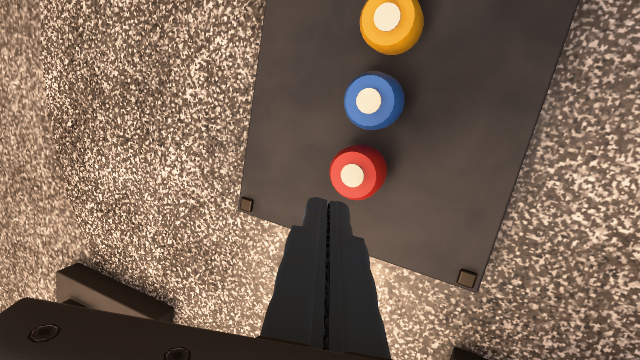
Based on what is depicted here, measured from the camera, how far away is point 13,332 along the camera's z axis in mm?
64

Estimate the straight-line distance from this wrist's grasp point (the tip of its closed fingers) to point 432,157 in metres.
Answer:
0.093

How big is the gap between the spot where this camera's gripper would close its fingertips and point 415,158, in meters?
0.087

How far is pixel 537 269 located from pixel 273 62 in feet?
0.805

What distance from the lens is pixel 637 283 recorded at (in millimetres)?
239

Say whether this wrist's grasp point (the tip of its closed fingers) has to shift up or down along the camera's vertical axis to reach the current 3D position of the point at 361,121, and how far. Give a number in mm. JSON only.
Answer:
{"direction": "up", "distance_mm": 60}

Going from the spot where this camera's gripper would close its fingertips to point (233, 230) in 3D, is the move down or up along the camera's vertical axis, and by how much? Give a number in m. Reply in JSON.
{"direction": "down", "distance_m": 0.027}

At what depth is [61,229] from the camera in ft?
1.466

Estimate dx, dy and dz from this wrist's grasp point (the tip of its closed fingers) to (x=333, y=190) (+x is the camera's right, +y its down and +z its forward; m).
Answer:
(0.008, -0.014, 0.072)

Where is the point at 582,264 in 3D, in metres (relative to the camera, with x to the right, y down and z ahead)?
(0.179, 0.058, 0.249)

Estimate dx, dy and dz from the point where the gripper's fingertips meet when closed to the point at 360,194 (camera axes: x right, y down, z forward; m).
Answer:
(0.025, -0.012, 0.040)

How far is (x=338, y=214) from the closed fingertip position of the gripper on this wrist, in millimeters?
26

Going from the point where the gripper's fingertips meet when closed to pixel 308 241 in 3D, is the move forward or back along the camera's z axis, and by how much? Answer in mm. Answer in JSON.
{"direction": "back", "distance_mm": 62}

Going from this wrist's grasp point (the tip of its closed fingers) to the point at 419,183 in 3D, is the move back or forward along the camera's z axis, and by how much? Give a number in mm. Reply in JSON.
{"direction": "forward", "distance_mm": 48}

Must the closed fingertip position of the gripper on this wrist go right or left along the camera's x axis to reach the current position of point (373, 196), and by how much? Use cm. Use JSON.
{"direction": "right", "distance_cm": 3.7}

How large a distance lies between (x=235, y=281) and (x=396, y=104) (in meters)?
0.239

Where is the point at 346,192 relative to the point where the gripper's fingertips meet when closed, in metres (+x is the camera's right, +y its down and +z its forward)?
(0.015, -0.014, 0.043)

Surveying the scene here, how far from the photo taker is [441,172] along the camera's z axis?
0.248 meters

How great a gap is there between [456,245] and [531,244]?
55 mm

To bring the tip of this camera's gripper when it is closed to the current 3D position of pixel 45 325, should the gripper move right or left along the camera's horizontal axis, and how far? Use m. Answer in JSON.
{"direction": "left", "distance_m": 0.053}
